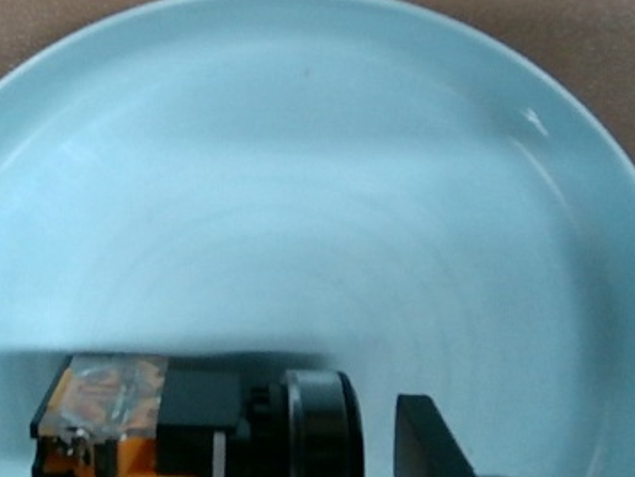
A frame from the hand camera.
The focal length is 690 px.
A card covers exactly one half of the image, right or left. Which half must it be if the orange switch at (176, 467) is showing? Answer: right
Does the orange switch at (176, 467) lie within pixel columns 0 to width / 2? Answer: yes
